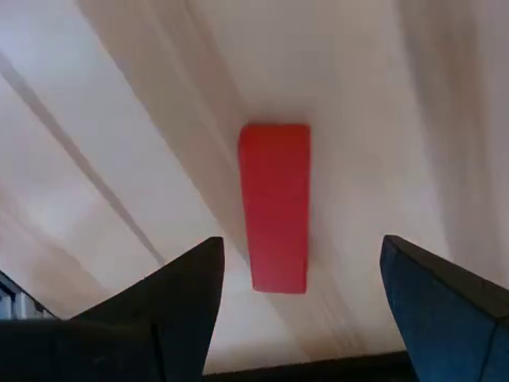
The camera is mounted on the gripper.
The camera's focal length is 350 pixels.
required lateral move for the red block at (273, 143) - Left.
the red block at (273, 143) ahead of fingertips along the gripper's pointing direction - 19 millimetres.
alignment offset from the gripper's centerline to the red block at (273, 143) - 10 millimetres to the left / 31 millimetres up.
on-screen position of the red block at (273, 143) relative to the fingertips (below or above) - Above.
